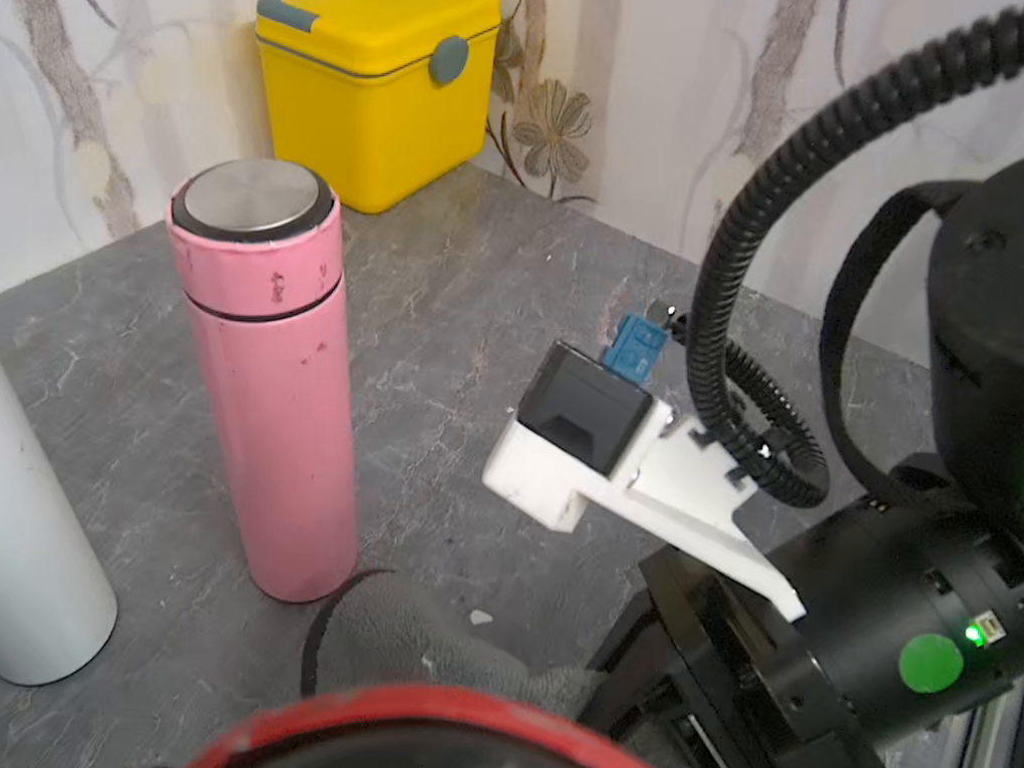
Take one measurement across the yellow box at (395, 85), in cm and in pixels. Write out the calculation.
True size ≈ 23.2 cm
Edge pixels: (268, 104), (490, 71)
Apparent size = √((490 - 268)² + (104 - 71)²) = 224 px
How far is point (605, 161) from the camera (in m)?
0.74
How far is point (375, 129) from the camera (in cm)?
62.1
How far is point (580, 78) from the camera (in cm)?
71.1
